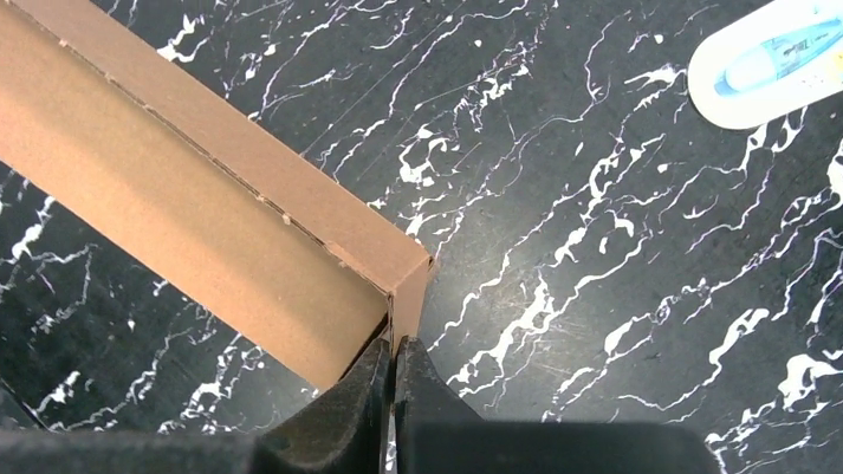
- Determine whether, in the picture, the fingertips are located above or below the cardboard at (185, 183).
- below
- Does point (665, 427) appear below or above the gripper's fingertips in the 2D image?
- below
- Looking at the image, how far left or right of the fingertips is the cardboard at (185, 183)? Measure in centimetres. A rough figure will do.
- 8 centimetres left
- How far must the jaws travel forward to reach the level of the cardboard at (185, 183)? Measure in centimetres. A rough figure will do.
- 7 centimetres
